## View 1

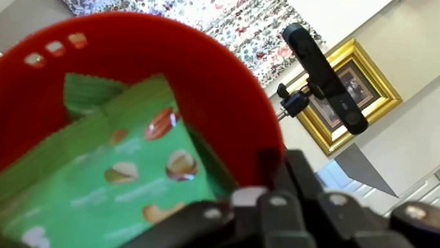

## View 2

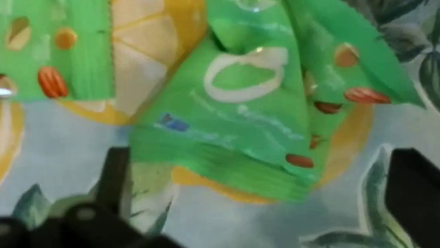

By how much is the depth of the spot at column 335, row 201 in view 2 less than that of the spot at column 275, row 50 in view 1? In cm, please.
176
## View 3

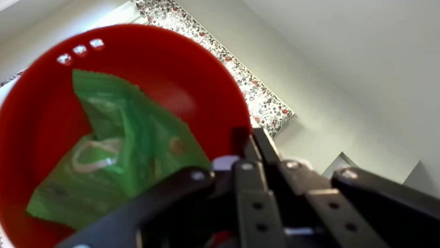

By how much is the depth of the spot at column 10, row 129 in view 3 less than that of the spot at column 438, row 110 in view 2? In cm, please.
5
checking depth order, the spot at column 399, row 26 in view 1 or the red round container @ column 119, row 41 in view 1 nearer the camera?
red round container @ column 119, row 41 in view 1
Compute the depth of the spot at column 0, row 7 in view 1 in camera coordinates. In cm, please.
83
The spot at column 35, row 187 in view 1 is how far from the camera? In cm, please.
16
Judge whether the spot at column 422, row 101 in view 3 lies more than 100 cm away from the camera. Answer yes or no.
yes
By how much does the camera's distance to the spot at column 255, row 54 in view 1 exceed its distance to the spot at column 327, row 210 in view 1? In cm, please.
185
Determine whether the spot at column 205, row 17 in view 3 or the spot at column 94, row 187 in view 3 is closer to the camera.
spot at column 94, row 187 in view 3
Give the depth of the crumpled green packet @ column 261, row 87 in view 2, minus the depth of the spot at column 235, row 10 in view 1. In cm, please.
-183
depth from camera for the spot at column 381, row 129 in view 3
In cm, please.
237
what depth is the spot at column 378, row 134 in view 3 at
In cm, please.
236
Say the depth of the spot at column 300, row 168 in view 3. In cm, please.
13
